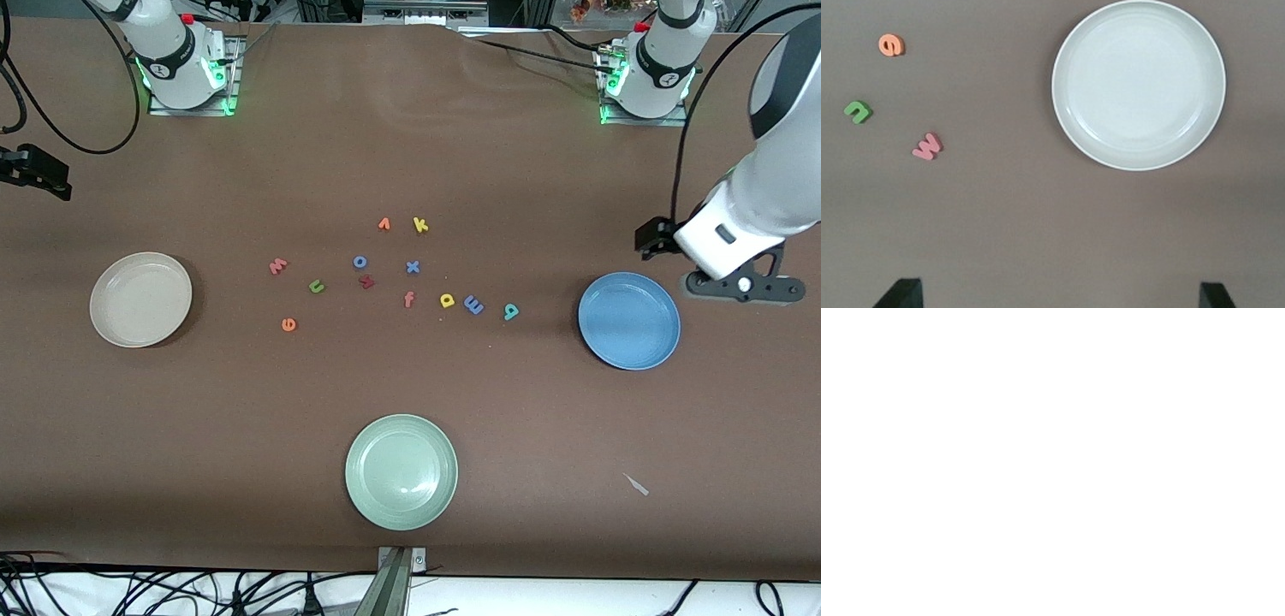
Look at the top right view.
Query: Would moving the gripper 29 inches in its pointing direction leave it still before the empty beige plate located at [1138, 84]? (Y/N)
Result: N
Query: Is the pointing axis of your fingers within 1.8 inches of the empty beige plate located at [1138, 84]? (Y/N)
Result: N
